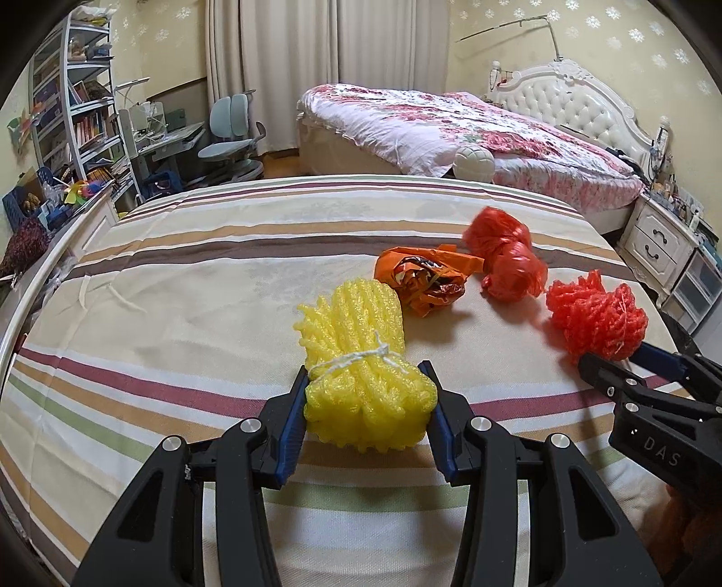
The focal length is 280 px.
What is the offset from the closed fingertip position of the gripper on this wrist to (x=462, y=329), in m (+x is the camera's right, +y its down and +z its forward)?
(0.061, -0.019, 0.033)

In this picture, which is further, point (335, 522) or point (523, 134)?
point (523, 134)

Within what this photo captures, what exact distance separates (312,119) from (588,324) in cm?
160.5

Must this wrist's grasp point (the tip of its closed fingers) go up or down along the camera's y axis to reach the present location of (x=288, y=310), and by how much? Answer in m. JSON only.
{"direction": "up", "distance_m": 0.031}

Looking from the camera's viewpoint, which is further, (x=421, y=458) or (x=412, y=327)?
(x=412, y=327)

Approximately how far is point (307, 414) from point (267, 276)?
0.134 meters

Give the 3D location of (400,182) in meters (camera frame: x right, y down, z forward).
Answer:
(0.046, -0.156, 0.330)

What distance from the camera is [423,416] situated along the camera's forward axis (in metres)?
0.089

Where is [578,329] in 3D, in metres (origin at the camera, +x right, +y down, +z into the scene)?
(0.130, 0.015, 0.131)

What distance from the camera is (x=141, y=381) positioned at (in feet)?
0.426

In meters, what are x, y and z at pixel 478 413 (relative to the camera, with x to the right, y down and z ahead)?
(0.058, 0.056, 0.126)

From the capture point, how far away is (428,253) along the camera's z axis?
6.33 inches

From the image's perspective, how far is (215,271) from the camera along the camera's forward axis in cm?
20.6

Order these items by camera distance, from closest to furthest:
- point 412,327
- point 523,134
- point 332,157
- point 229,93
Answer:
point 412,327
point 523,134
point 332,157
point 229,93

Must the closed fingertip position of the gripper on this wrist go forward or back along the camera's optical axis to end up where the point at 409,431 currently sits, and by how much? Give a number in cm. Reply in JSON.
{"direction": "back", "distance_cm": 3.9}

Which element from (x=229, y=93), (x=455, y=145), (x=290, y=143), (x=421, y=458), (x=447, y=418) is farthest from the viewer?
(x=290, y=143)

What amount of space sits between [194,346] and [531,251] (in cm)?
24.7

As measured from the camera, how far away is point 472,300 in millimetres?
182

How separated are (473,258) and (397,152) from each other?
55.2 cm

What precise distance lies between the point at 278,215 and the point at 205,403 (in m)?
0.204

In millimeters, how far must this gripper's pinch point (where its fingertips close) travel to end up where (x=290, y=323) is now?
64

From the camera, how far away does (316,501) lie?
9.6 centimetres

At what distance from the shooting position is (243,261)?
0.702ft

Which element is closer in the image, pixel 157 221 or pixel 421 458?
pixel 421 458

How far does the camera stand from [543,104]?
5.128 ft

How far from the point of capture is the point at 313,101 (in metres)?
1.287

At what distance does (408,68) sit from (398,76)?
0.501 ft
